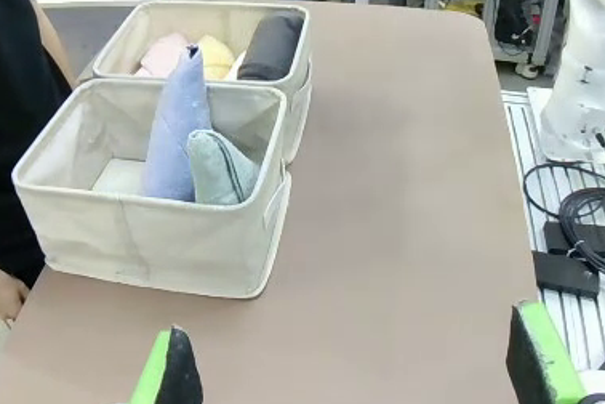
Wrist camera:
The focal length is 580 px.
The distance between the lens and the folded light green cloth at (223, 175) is 55.4 centimetres.
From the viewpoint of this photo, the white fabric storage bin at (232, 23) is 89.9 centimetres away.
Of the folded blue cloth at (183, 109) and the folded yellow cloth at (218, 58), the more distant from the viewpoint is the folded yellow cloth.
